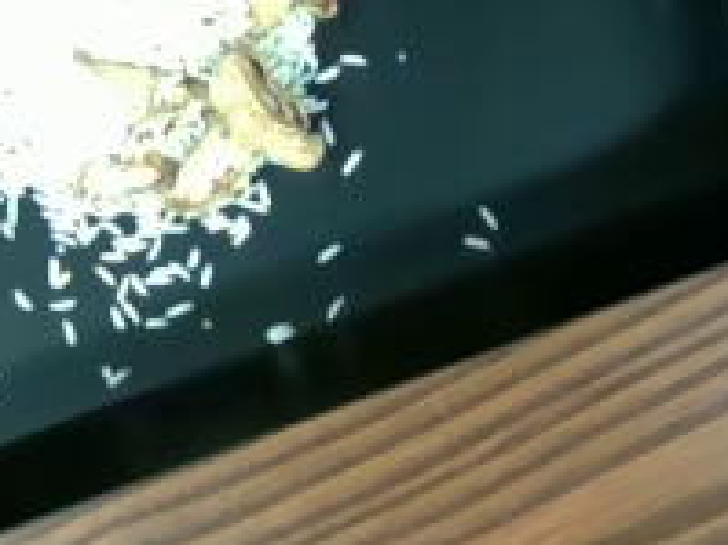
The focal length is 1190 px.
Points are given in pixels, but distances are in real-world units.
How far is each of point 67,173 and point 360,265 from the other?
2.93 inches

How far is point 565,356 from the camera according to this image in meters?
0.302

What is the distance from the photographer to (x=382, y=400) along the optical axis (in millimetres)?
301

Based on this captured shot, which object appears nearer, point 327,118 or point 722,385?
point 327,118

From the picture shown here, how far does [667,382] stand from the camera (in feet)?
1.000

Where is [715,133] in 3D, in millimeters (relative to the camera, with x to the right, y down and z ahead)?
(83, -33, 291)

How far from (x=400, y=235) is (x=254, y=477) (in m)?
0.073

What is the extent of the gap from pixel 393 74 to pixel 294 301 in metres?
0.060

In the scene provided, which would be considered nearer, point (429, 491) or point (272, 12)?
point (272, 12)

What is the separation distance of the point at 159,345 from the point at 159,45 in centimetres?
7.4

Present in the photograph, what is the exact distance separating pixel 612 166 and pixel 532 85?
0.028 metres

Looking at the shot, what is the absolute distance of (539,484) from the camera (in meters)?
0.309

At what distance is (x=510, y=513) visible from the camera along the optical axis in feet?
1.017

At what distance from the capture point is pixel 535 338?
0.890 ft

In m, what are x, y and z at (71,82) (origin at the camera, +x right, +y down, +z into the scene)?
(-0.070, -0.045, 0.276)

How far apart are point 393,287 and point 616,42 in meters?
0.079

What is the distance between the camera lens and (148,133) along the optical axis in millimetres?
278

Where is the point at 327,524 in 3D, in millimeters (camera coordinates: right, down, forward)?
(-10, 65, 308)

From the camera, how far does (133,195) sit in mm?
284

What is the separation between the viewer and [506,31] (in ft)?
0.928

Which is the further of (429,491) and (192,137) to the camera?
(429,491)
